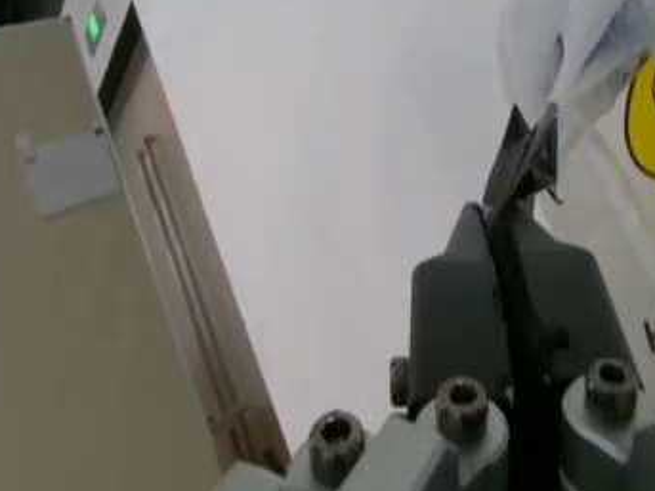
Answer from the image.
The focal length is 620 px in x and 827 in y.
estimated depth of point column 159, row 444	2.16m
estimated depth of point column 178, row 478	2.16m
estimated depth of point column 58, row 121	2.23m
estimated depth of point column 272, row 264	0.94m
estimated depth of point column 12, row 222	2.09m
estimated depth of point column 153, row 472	2.13m
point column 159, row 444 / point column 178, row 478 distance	0.11m
